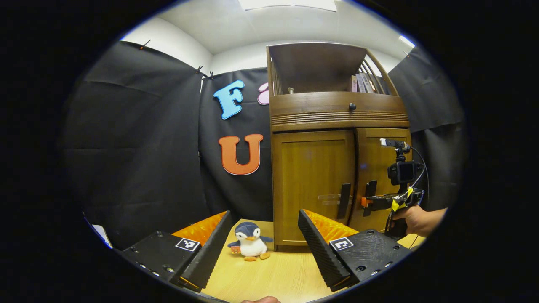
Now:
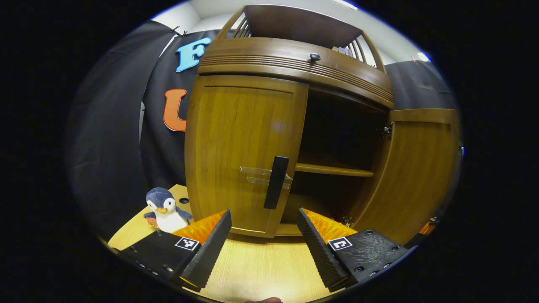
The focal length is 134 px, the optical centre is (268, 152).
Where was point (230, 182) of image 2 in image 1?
[312, 208]
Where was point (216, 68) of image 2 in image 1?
[288, 127]
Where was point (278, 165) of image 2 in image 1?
[344, 190]
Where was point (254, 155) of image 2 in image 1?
[328, 187]
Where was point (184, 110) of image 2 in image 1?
[243, 155]
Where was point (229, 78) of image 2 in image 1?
[300, 135]
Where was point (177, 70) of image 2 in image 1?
[223, 117]
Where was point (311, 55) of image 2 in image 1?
[349, 105]
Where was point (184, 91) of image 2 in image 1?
[237, 139]
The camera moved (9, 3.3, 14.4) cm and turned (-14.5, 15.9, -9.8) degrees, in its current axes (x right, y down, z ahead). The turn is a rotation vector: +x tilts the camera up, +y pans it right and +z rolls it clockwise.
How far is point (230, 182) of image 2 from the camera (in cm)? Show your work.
Same point in image 1: (312, 208)
Lens distortion: too large to triangulate
Depth ≈ 31.6 cm
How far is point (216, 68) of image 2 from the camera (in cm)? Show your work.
Same point in image 1: (288, 127)
Lens distortion: too large to triangulate
Depth ≈ 23.7 cm
